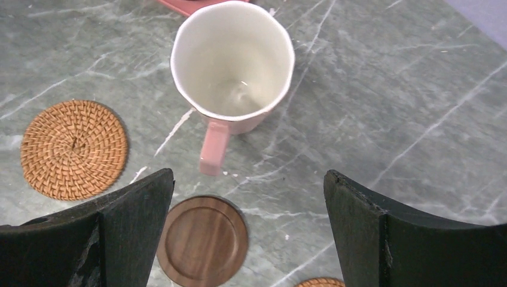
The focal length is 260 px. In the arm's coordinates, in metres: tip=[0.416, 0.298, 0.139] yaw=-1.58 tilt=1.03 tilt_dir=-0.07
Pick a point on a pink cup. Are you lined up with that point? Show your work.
Pink cup: pixel (213, 65)
Spot straight below the gripper: (242, 178)
Gap right in the picture ≈ -0.029 m
Gap up in the picture ≈ 0.104 m
Picture right, in the arm's axes = (cos(yaw), sin(yaw)) = (cos(-1.58), sin(-1.58)) = (-0.009, -1.000)
Picture up, in the arm's axes = (-sin(yaw), cos(yaw)) = (1.000, -0.009)
Move = gap right · picture right + gap up · picture up = -0.029 · (-0.009, -1.000) + 0.104 · (1.000, -0.009) = (0.104, 0.028) m
New position = tip + move = (0.416, 0.298) + (0.104, 0.028) = (0.520, 0.326) m
Distance to move = √(0.104² + 0.028²) = 0.108 m
Lined up (within 0.02 m)? 0.108 ≥ 0.02, so no
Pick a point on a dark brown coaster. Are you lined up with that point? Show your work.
Dark brown coaster: pixel (203, 245)
Spot straight below the gripper: (242, 178)
Gap right in the picture ≈ -0.037 m
Gap up in the picture ≈ -0.066 m
Picture right, in the arm's axes = (cos(yaw), sin(yaw)) = (cos(-1.58), sin(-1.58)) = (-0.009, -1.000)
Picture up, in the arm's axes = (-sin(yaw), cos(yaw)) = (1.000, -0.009)
Move = gap right · picture right + gap up · picture up = -0.037 · (-0.009, -1.000) + (-0.066) · (1.000, -0.009) = (-0.066, 0.038) m
New position = tip + move = (0.416, 0.298) + (-0.066, 0.038) = (0.350, 0.336) m
Distance to move = √((-0.066)² + 0.038²) = 0.076 m
Lined up (within 0.02 m)? 0.076 ≥ 0.02, so no
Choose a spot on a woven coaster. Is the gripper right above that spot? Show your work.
Woven coaster: pixel (75, 144)
Spot straight below the gripper: (242, 178)
Gap right in the picture ≈ -0.164 m
Gap up in the picture ≈ 0.031 m
Picture right, in the arm's axes = (cos(yaw), sin(yaw)) = (cos(-1.58), sin(-1.58)) = (-0.009, -1.000)
Picture up, in the arm's axes = (-sin(yaw), cos(yaw)) = (1.000, -0.009)
Move = gap right · picture right + gap up · picture up = -0.164 · (-0.009, -1.000) + 0.031 · (1.000, -0.009) = (0.032, 0.164) m
New position = tip + move = (0.416, 0.298) + (0.032, 0.164) = (0.448, 0.462) m
Distance to move = √(0.032² + 0.164²) = 0.167 m
Lined up (within 0.02 m)? 0.167 ≥ 0.02, so no
